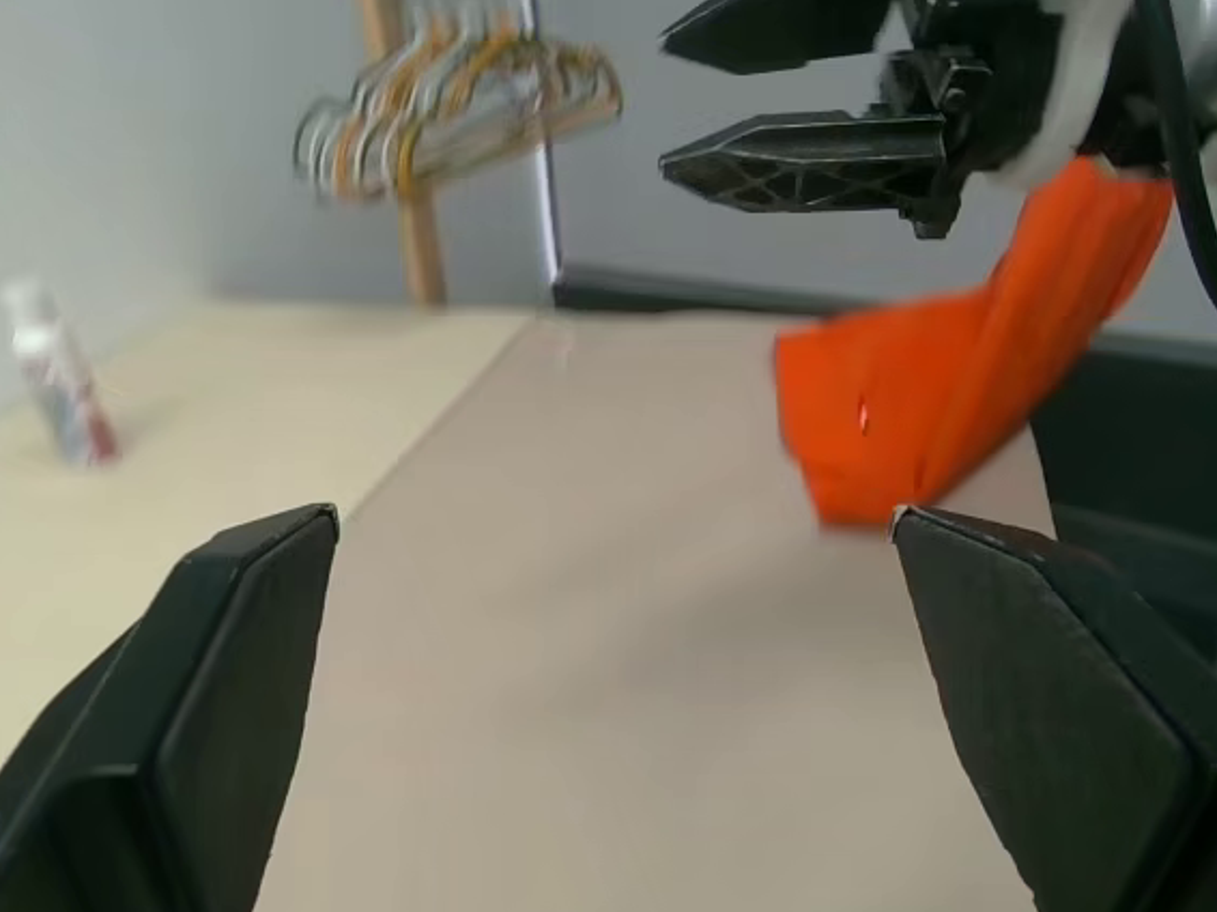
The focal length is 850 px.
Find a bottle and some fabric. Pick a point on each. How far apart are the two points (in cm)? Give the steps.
Bottle: pixel (54, 368), depth ≈ 58.2 cm
Fabric: pixel (876, 401), depth ≈ 53.4 cm
Difference in the image plane ≈ 54.6 cm
Depth difference = 58.2 - 53.4 = 4.8 cm
Straight-line distance = √(difference in the image plane² + depth difference²) = √(54.6² + 4.8²) = 54.8 cm
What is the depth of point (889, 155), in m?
0.23
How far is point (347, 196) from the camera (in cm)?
71.5
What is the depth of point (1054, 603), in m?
0.07
